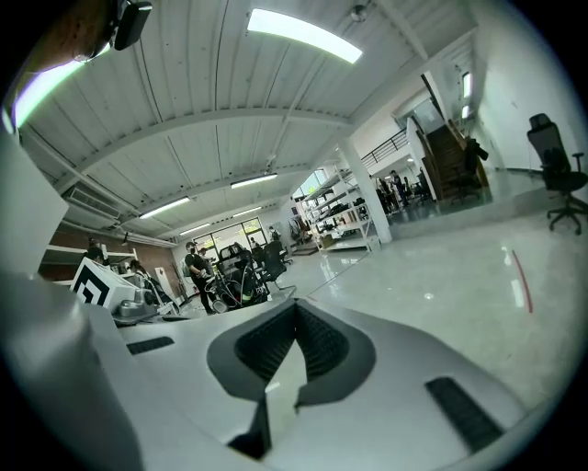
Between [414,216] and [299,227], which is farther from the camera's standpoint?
[299,227]

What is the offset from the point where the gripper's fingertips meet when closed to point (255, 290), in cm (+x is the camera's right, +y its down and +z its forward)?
(-45.4, 60.0, 140.6)

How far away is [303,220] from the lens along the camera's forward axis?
5.232 meters

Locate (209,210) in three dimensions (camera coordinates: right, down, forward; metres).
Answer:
(-2.992, -0.830, 4.368)

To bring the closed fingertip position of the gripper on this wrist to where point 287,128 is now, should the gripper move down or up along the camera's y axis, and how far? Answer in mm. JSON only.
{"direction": "up", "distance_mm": 2061}

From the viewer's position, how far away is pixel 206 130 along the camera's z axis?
1.563 m

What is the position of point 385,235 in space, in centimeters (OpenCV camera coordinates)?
(195.9, 2.4, 272.2)

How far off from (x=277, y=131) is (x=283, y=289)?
119.82 inches

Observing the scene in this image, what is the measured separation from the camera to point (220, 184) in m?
3.018

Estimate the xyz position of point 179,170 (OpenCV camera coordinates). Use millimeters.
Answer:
(-2194, -1198, 2039)

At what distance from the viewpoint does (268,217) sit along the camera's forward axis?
496.6 centimetres

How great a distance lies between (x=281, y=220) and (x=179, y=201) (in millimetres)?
3363

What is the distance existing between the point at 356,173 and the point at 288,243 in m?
3.262

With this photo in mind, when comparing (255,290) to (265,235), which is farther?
(265,235)

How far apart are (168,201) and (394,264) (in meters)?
4.618

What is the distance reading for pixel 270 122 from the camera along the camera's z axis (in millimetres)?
1968

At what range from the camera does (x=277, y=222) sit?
16.574ft

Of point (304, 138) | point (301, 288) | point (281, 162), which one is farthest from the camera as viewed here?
point (281, 162)

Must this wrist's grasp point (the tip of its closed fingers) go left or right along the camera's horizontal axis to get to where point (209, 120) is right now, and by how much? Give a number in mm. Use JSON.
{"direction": "left", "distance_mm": 1086}

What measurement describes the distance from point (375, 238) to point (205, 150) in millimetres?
3610

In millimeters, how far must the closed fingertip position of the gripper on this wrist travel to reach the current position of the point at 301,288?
2473

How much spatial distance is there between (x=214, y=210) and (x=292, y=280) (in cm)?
365.9

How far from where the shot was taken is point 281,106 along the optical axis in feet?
5.535

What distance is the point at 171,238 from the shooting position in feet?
13.948

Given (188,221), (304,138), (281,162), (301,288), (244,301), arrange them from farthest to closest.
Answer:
(188,221) > (281,162) > (304,138) > (301,288) > (244,301)

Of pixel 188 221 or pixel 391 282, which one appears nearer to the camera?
pixel 391 282

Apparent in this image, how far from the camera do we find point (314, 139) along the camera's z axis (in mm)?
2917
